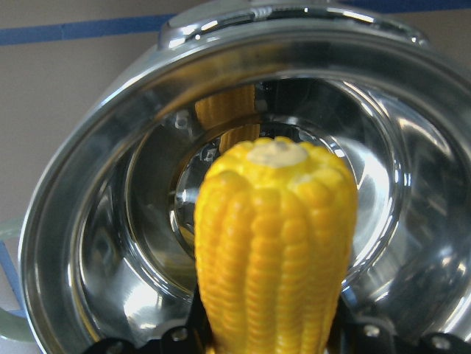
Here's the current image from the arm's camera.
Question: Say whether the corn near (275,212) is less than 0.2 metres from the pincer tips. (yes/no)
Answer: Yes

